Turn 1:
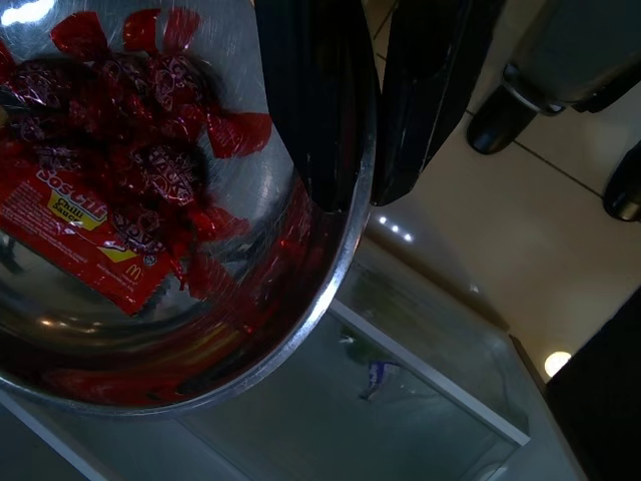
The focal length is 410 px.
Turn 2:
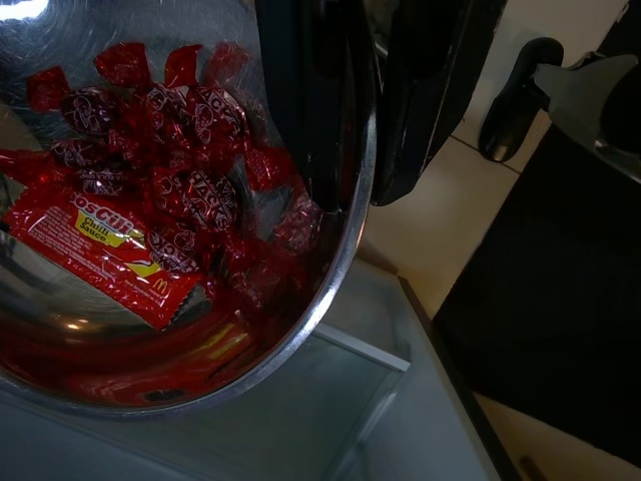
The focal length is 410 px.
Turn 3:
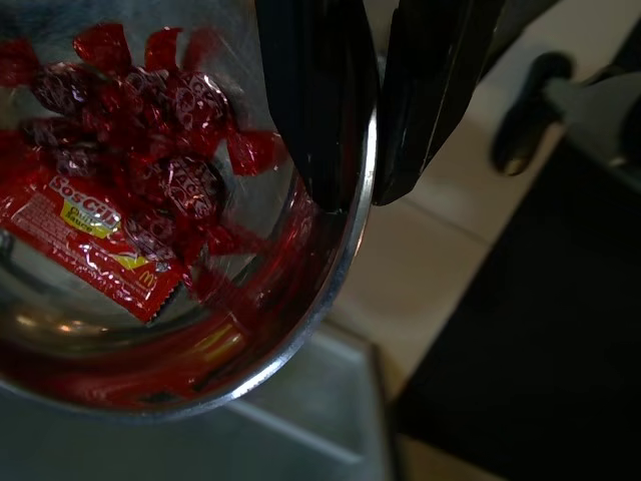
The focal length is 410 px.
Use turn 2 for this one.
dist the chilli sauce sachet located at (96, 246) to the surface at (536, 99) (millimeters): 607
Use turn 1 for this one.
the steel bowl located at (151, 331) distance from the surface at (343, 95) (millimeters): 127
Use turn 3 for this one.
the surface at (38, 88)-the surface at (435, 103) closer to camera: surface at (435, 103)
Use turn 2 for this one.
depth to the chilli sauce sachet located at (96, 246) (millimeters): 157
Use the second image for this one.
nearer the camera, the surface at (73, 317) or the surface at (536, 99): surface at (73, 317)
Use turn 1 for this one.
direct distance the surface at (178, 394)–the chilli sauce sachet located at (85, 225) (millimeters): 71
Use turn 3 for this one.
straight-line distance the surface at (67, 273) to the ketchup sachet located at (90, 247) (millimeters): 18
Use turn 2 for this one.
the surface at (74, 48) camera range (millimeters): 142
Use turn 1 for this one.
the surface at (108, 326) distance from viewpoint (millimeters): 161
